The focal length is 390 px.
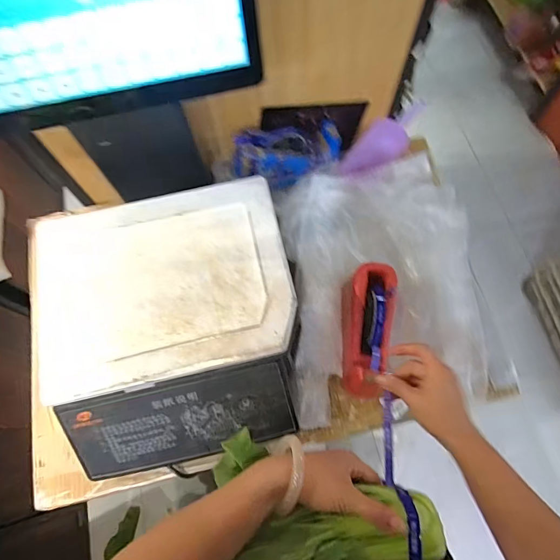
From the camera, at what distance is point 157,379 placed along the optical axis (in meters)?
0.518

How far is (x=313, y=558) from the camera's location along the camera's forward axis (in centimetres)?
36.1

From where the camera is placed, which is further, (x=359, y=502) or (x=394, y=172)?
(x=394, y=172)

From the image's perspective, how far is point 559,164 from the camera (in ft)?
5.726

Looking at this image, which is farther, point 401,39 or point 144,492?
point 144,492

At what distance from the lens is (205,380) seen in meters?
0.550

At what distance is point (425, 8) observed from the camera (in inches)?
22.31

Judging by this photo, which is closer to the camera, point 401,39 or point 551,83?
point 401,39

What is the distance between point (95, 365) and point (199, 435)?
0.185m

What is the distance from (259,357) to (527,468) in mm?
1499

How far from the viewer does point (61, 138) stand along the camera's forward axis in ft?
2.113

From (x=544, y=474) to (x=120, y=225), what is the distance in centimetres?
170.9

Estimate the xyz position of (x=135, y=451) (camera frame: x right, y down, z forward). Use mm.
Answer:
(-213, 254, 582)

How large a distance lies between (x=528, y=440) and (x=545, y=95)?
1500 millimetres

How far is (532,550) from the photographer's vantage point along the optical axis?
367mm

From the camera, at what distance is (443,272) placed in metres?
0.717

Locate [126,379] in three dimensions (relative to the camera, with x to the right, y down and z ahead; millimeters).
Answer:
(-201, 131, 514)

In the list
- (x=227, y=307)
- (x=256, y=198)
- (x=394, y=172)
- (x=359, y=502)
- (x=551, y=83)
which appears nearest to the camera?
(x=359, y=502)

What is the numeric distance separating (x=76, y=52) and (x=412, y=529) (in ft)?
1.816

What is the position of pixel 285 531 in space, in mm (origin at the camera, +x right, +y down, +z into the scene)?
(5, 241, 378)

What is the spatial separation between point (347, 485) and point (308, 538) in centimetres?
6.1

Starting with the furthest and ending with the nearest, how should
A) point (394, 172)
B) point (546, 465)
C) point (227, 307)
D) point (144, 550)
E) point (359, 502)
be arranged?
point (546, 465)
point (394, 172)
point (227, 307)
point (359, 502)
point (144, 550)

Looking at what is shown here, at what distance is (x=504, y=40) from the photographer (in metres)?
1.914
